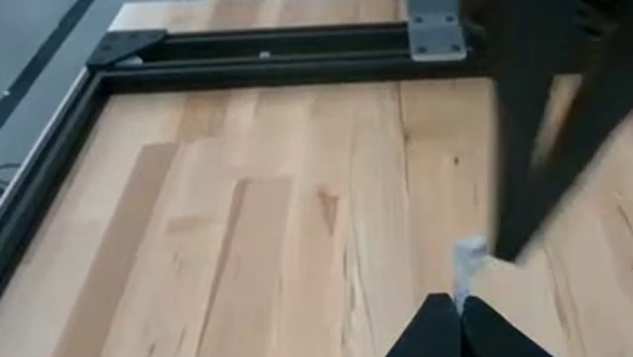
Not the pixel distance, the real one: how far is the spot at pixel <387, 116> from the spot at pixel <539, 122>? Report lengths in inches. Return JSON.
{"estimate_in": 14.0}

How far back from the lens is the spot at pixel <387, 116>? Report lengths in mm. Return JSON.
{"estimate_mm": 494}

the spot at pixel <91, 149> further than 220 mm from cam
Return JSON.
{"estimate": true}

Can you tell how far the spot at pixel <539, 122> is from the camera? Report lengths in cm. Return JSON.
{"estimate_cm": 14.0}

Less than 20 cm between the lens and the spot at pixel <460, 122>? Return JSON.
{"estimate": false}

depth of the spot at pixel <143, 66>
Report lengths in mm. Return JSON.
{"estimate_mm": 567}

